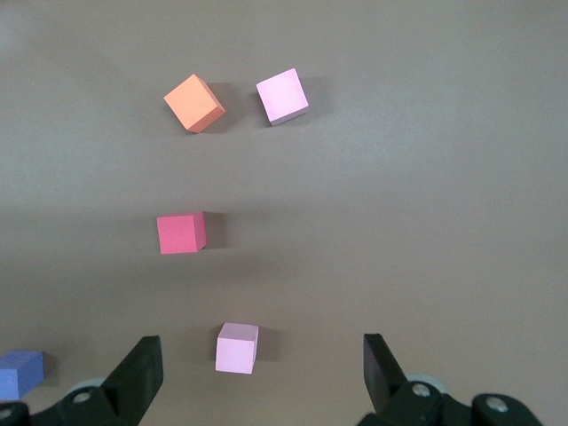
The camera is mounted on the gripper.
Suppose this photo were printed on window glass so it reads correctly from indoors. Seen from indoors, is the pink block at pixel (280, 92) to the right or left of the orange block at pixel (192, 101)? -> right
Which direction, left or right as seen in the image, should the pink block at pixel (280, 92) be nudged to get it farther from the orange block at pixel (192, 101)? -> right
